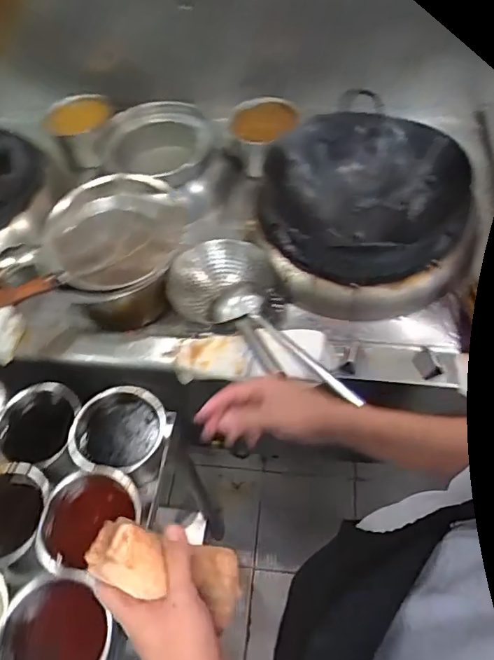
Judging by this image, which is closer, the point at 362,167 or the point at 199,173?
the point at 362,167

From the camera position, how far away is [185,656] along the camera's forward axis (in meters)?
0.380

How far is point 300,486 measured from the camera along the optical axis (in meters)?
1.652

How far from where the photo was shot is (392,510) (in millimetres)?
472

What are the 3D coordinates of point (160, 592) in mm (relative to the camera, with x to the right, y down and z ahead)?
(-71, 216, 414)

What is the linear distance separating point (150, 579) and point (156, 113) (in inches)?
50.14

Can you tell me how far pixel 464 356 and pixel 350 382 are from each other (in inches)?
8.83

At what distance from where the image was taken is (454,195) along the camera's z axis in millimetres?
1031

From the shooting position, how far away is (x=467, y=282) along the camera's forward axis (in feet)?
3.671

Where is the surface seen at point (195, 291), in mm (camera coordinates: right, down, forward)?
(-116, -88, 1132)

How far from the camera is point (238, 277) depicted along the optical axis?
1.120m

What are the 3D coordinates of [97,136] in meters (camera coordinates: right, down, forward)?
(-0.413, -0.535, 1.389)

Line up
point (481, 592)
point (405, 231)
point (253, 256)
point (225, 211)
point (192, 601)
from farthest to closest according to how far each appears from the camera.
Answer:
point (225, 211) → point (253, 256) → point (405, 231) → point (192, 601) → point (481, 592)

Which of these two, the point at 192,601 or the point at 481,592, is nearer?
the point at 481,592

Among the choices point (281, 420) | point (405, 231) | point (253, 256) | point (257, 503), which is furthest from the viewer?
point (257, 503)

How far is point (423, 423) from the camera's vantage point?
557 millimetres

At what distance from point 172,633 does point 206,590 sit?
5.9 cm

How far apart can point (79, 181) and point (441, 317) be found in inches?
43.98

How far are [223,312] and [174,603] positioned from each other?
78.9cm

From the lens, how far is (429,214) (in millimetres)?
1019

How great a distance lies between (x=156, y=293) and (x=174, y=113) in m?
0.588

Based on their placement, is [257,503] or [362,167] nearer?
[362,167]

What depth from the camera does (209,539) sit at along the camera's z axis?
1552 mm
